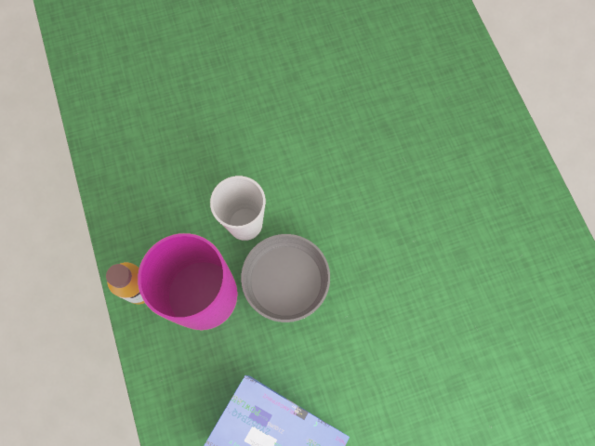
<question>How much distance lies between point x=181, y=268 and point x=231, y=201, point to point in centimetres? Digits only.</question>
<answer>12.4</answer>
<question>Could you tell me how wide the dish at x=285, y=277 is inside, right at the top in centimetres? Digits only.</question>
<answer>12.2</answer>
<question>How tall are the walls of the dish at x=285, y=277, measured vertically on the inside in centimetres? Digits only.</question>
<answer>3.0</answer>
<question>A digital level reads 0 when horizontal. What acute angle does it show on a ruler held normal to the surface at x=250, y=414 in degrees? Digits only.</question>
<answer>66</answer>
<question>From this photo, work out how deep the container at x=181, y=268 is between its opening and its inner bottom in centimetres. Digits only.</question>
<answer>14.3</answer>
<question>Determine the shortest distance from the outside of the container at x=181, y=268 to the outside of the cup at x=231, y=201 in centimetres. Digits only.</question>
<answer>3.5</answer>
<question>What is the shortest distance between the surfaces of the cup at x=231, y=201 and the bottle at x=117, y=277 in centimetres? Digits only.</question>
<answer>12.7</answer>
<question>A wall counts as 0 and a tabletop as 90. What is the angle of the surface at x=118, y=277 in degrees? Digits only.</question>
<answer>90</answer>
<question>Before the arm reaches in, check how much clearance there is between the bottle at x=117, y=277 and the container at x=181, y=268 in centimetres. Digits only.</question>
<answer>1.9</answer>
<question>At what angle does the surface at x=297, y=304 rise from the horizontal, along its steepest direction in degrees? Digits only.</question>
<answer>0</answer>
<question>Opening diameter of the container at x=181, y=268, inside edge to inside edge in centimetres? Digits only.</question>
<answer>10.1</answer>
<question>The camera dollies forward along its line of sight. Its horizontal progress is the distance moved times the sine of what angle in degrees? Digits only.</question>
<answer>16</answer>
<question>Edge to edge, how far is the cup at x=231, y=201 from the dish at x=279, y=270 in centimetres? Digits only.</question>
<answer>1.6</answer>
